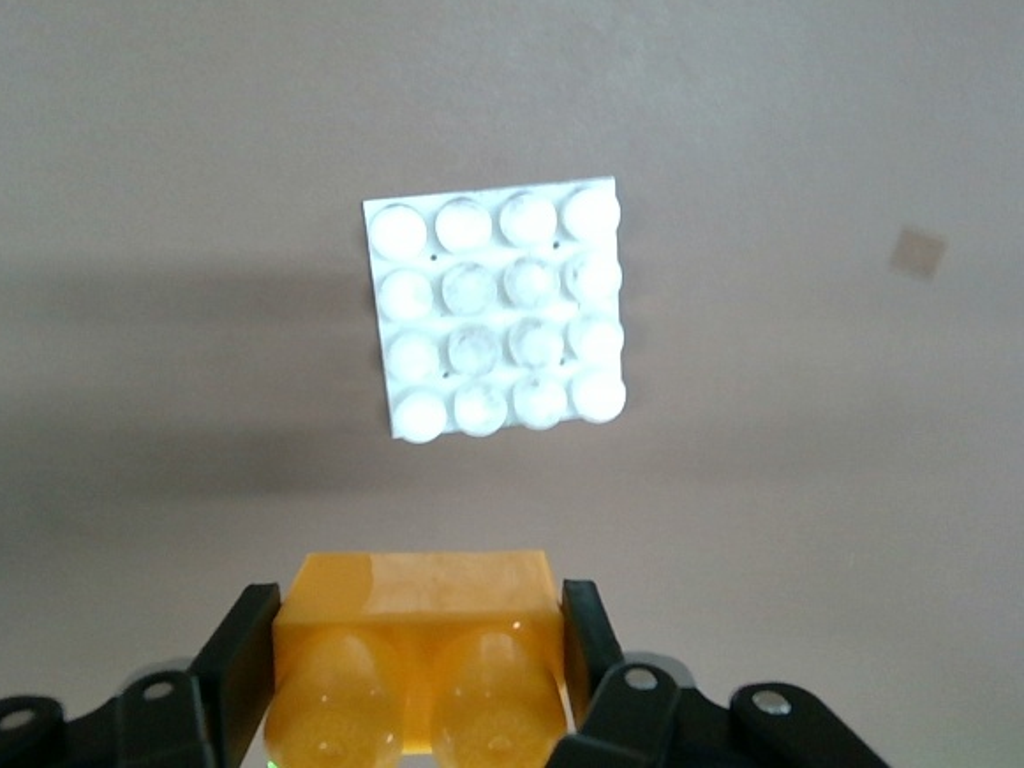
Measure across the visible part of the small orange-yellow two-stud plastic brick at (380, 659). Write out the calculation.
Actual size ≈ 6.1 cm
Opposite edges: (275, 659), (561, 659)
Apparent size = 561 - 275 = 286 px
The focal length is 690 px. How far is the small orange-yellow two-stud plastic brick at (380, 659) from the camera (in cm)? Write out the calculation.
Distance = focal length * actual size / apparent size = 690 * 6.1 / 286 = 14.7 cm
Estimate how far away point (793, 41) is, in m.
0.338
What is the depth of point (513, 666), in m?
0.137
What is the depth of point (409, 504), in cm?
39.1
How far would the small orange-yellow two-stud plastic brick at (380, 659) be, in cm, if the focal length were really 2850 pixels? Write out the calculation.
Distance = focal length * actual size / apparent size = 2850 * 6.1 / 286 = 60.8 cm
